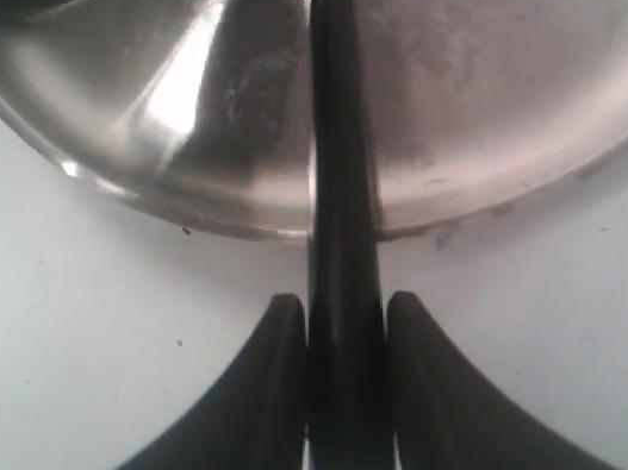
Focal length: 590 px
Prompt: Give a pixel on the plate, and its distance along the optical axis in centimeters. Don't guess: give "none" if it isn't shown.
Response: [526, 89], 15.6 centimetres

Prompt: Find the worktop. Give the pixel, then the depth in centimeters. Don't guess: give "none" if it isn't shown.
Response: [74, 340], 17.2 centimetres

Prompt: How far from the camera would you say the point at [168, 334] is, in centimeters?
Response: The range from the camera to the point at [168, 334] is 16.9 centimetres.

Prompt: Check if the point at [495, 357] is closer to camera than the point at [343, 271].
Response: nope

